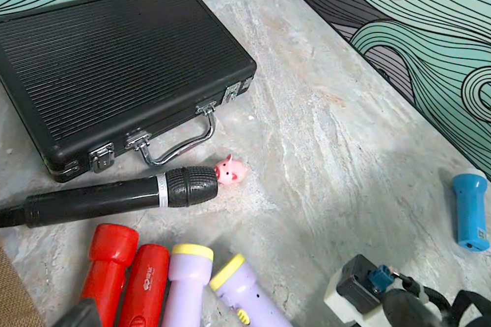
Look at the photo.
Using the camera on the wrist, should the hand be nudged up or down to point right at the red flashlights at (138, 307)?
Answer: down
remaining fingertip advance to the red flashlights at (138, 307), in centimeters?
Answer: approximately 14.2 centimetres
does the tool need to go right to center on the red flashlights at (138, 307)
Answer: no
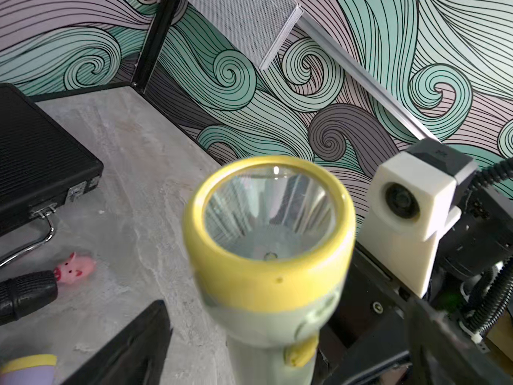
remaining fingertip advance to the small pink pig at (77, 268), in centimeters?
Answer: approximately 18.2 centimetres
does the tool need to go right to center on the small pink pig at (77, 268)
Answer: no
